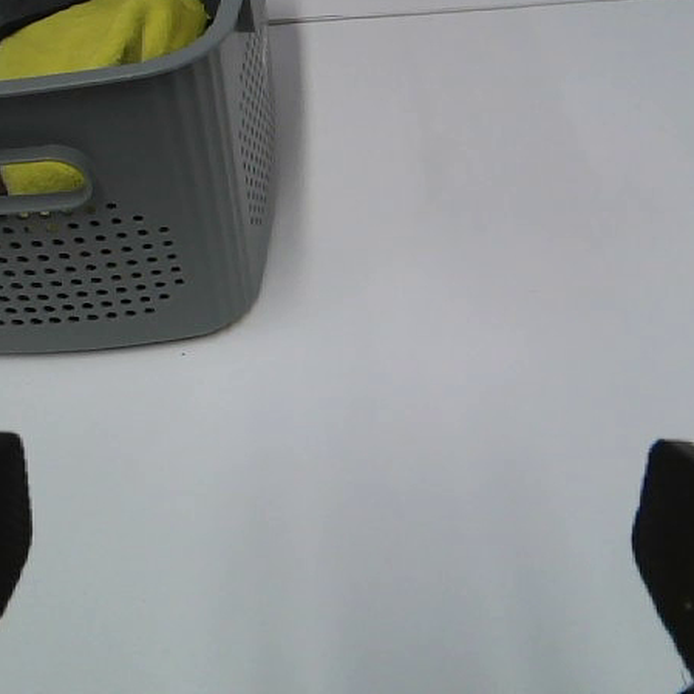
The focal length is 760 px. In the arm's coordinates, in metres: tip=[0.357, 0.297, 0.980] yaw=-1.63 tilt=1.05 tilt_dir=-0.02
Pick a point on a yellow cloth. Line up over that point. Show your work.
Yellow cloth: at (104, 37)
Where the gripper would land: below the image
Error right in the image ≈ -0.143 m
Error up in the image ≈ 0.342 m
Image right, in the arm's axes = (cos(yaw), sin(yaw)) = (cos(-1.63), sin(-1.63)) = (-0.059, -0.998)
Image up, in the arm's axes = (-sin(yaw), cos(yaw)) = (0.998, -0.059)
Move = error right × image right + error up × image up = -0.143 × (-0.059, -0.998) + 0.342 × (0.998, -0.059) = (0.350, 0.123) m
New position = tip + move = (0.357, 0.297) + (0.350, 0.123) = (0.707, 0.420) m
Distance to move = √(0.350² + 0.123²) = 0.371 m
Lined up to begin with (within 0.02 m)? 0.371 ≥ 0.02, so no
